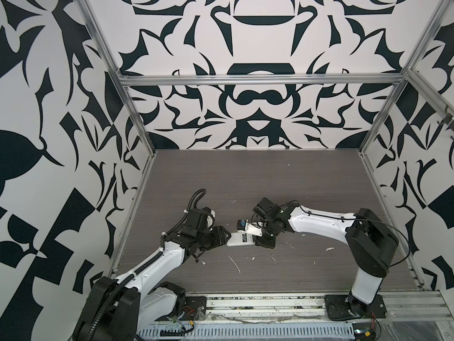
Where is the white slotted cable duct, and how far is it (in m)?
(334, 329), 0.723 m
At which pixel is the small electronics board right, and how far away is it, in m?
(365, 334), 0.717 m
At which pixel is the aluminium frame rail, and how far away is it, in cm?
(267, 80), 93.5 cm
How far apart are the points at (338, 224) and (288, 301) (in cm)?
41.9
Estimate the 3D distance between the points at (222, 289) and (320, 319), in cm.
34.1
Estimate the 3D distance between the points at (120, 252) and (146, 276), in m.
0.519
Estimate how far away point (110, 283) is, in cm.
43.4
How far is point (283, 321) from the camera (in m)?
0.734
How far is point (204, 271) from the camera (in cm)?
84.4
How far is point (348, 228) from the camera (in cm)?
49.8
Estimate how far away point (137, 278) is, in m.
0.462
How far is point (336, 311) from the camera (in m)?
0.742
